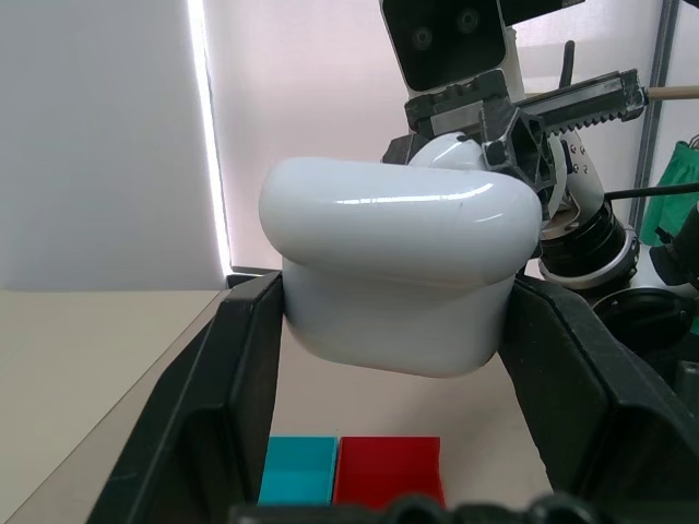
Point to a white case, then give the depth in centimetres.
x=398, y=273, 7.9 centimetres
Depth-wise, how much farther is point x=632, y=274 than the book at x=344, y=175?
not in this picture
